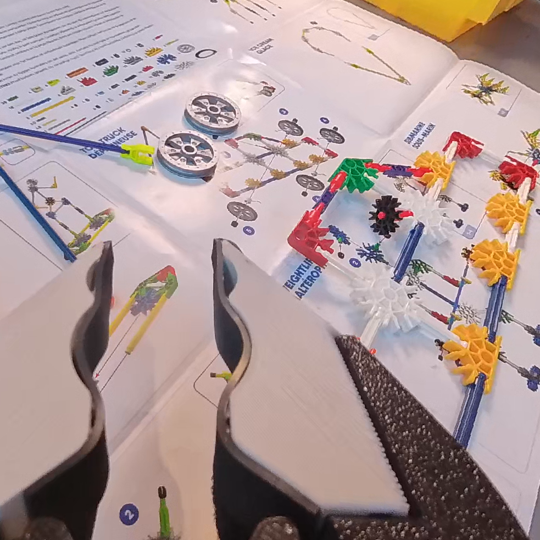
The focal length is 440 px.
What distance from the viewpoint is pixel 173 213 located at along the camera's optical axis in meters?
0.243

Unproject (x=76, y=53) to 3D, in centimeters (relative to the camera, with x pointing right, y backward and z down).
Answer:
(-14.5, -30.9, -15.9)

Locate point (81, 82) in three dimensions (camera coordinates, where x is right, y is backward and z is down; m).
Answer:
(-0.134, -0.291, -0.130)

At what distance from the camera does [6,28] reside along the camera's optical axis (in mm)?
299

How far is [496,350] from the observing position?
24.9cm

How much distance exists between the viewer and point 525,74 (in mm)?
495

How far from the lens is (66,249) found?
19.9 centimetres

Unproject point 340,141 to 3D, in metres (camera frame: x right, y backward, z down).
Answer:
(0.042, -0.337, -0.089)

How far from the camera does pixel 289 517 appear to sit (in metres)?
0.067

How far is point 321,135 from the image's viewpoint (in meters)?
0.334

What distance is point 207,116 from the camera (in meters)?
0.303

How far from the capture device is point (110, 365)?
17.6 centimetres
